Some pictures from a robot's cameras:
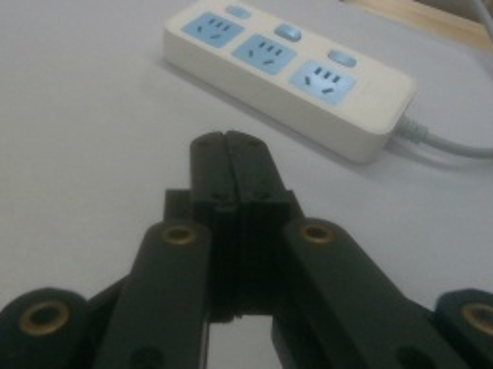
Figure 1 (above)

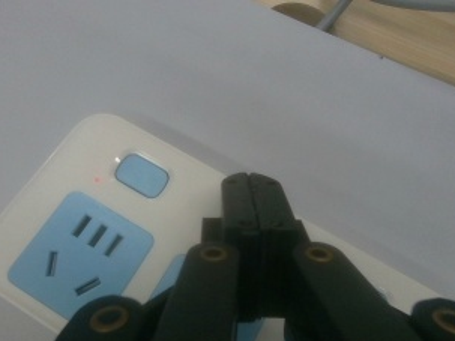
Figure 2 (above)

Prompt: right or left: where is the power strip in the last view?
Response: left

